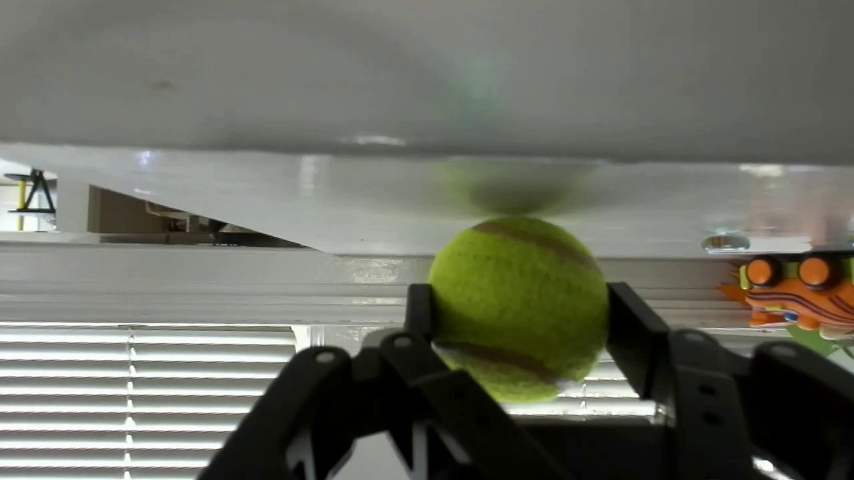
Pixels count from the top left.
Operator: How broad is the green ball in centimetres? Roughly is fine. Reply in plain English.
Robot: The real-world width of the green ball is close to 5 centimeters.
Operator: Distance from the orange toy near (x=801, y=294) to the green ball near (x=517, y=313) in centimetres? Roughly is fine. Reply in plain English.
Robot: The real-world distance between the green ball and the orange toy is approximately 38 centimeters.
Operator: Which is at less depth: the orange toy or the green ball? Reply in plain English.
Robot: Between the orange toy and the green ball, the lens is nearest to the green ball.
